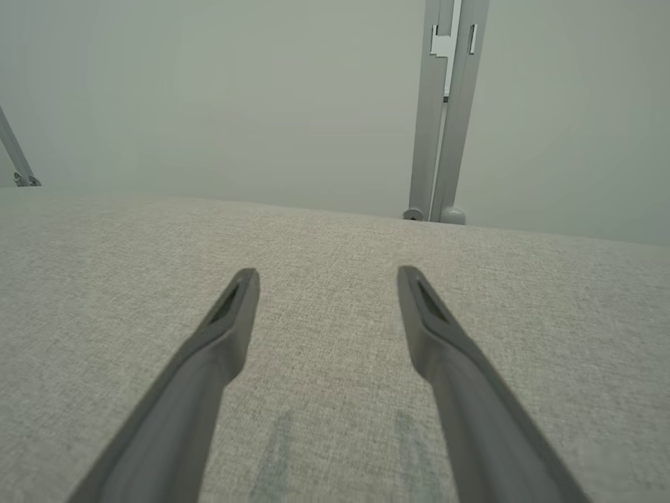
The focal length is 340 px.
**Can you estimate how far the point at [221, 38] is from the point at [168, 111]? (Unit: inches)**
7.2

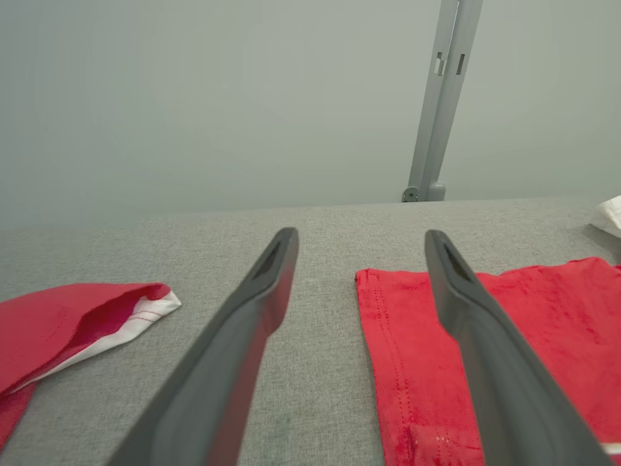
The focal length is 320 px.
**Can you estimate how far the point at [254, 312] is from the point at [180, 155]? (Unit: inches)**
22.9

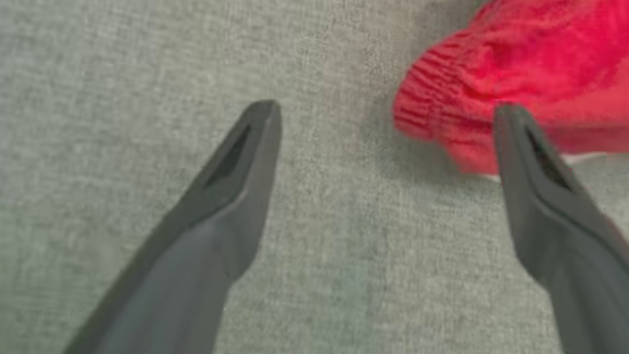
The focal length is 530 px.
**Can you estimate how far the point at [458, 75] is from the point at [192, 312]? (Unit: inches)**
3.2

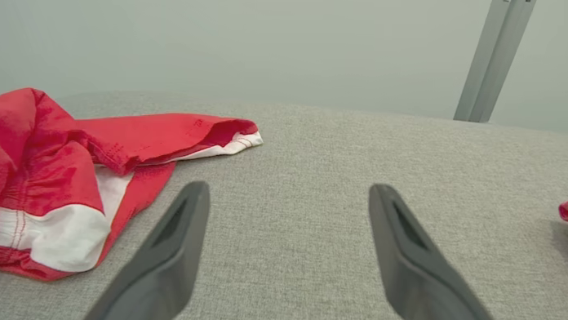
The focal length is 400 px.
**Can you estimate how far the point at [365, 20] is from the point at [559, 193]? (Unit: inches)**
18.4

